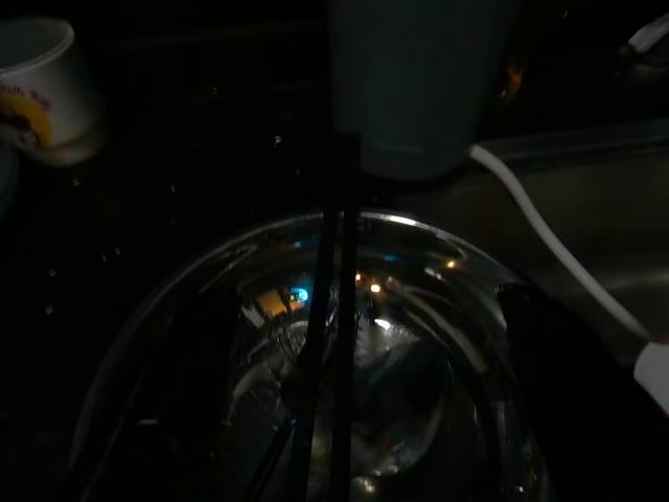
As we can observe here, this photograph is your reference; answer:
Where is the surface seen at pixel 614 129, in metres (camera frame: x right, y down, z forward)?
(0.228, -0.095, 0.349)

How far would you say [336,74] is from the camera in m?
0.287

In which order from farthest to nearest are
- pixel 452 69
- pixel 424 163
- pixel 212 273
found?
pixel 424 163 → pixel 452 69 → pixel 212 273

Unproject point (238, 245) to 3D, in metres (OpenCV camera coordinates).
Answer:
(-0.043, 0.000, 0.190)

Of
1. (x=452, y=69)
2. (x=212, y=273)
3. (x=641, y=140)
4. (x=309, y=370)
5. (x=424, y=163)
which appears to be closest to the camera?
(x=309, y=370)

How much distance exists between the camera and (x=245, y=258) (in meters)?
0.190

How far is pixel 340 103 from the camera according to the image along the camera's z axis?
296mm

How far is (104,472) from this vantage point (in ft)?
0.204

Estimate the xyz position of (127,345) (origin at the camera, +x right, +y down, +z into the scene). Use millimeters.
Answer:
(-77, 37, 158)

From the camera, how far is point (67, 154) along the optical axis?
33.4cm

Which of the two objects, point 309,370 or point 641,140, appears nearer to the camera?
point 309,370

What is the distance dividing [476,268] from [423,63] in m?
0.120

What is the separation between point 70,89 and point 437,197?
28.0 centimetres

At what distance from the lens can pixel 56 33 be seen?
12.87 inches

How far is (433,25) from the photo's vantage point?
0.709 ft

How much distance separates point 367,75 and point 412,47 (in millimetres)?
35

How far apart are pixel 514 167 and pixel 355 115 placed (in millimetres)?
141

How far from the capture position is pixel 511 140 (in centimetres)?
33.9

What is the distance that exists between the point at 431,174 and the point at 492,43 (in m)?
0.092

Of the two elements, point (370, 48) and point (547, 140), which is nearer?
point (370, 48)

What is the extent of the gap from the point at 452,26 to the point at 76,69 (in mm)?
263

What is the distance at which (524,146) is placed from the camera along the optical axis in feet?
1.125
